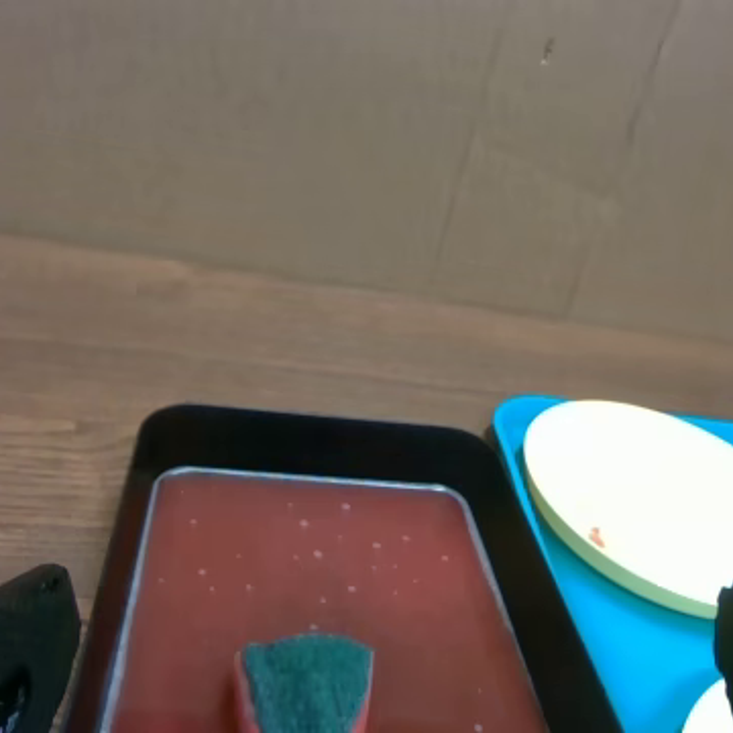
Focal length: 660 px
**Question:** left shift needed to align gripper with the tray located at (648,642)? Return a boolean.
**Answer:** False

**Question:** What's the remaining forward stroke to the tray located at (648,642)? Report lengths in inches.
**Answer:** 6.3

